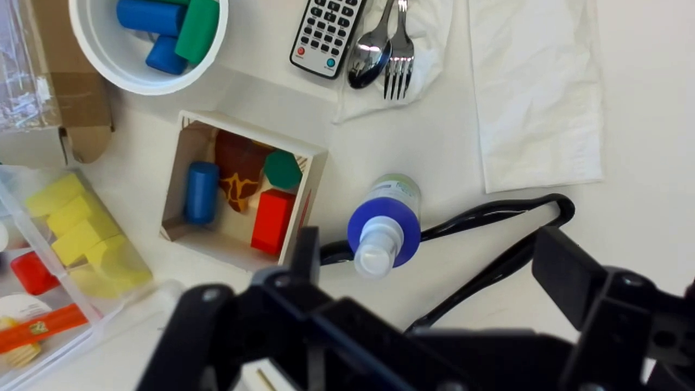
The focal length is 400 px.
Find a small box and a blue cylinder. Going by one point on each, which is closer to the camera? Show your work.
Small box: at (244, 132), depth ≈ 36.3 cm
Blue cylinder: at (202, 192), depth ≈ 40.8 cm
Depths: 36.3 < 40.8
Closer: small box
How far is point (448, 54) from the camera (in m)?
0.378
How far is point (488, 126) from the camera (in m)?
0.384
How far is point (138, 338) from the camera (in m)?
0.491
